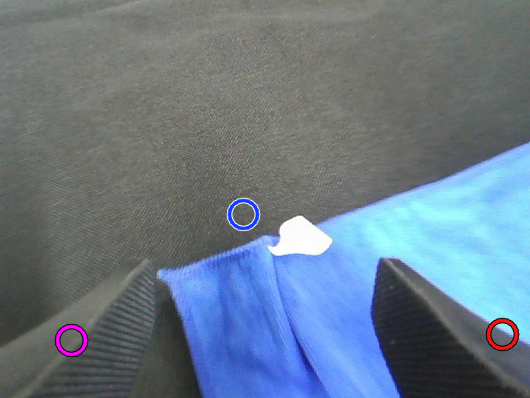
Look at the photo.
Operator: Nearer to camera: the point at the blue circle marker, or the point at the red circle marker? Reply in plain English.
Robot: The nearer to the camera, of the point at the blue circle marker and the point at the red circle marker, is the point at the red circle marker.
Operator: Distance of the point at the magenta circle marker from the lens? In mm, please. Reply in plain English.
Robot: The point at the magenta circle marker is at a depth of 84 mm.
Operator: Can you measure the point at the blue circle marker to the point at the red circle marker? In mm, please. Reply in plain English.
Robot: The distance from the point at the blue circle marker to the point at the red circle marker is 173 mm.
